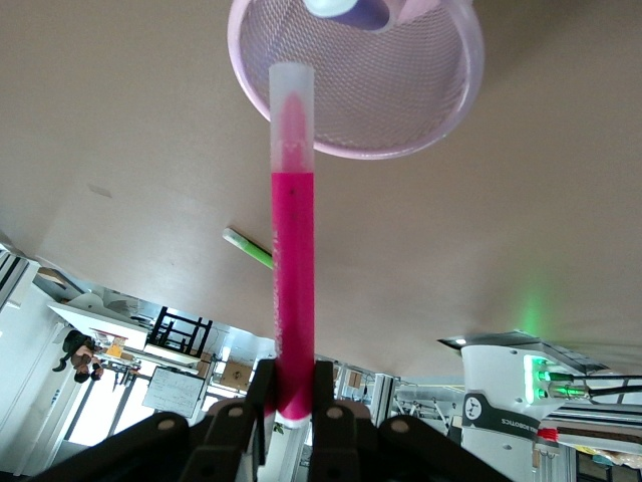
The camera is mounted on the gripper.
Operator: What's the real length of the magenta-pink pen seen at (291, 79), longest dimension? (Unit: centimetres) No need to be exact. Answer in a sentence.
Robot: The actual length of the magenta-pink pen seen at (291, 79) is close to 12 cm.
